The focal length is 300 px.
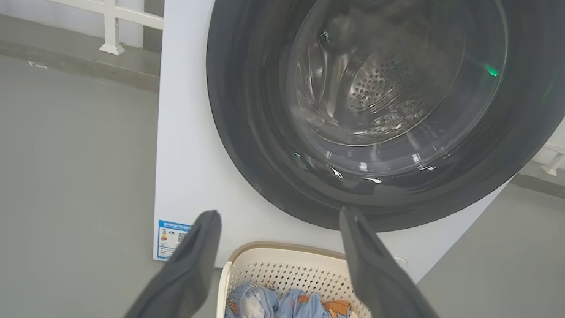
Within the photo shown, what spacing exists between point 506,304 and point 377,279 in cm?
98.4

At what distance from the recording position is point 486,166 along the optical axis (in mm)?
457

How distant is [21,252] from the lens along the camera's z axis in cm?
53.7

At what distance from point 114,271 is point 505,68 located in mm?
709

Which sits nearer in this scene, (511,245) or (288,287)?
(288,287)

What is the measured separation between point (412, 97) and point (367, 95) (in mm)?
71

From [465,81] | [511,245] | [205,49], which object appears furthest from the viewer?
[511,245]

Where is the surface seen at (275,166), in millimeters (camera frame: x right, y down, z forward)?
(-10, 11, 438)

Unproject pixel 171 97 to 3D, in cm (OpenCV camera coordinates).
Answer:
(-14.5, -8.0, 40.0)

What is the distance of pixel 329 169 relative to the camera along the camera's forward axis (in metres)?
0.479

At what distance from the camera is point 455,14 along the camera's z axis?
0.389 m

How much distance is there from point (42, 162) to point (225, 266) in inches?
22.15

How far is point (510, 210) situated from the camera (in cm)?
125.5

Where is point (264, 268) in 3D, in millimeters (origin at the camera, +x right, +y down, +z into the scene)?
(-34, 204, 568)

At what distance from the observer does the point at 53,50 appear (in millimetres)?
1005

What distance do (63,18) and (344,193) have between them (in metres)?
1.162

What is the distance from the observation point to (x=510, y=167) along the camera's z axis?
450 millimetres

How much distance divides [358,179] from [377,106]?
4.71 inches

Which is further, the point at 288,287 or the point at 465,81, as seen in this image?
the point at 288,287

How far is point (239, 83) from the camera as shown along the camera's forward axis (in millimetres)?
371

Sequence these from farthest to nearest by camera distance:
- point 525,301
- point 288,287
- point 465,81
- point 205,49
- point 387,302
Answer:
point 525,301, point 288,287, point 465,81, point 205,49, point 387,302

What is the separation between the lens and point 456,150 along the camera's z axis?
1.517ft
